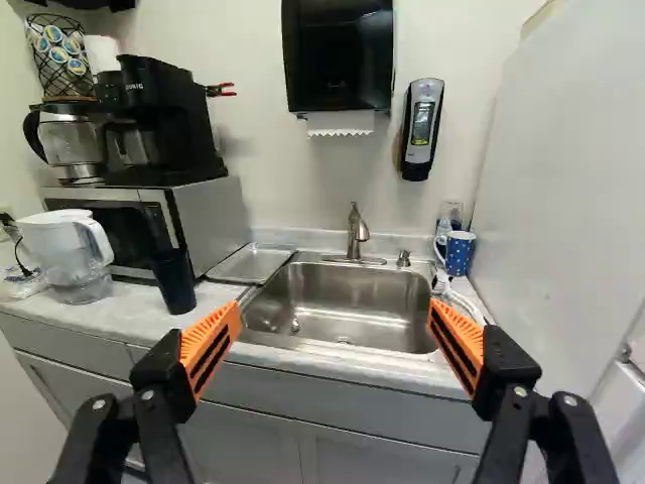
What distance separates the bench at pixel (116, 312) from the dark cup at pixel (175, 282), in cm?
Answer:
23cm
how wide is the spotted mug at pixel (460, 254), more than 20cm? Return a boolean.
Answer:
false
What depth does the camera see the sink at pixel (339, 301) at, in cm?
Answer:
98cm
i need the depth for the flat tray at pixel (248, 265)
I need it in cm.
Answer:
94cm
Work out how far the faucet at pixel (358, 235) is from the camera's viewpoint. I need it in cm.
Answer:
90cm
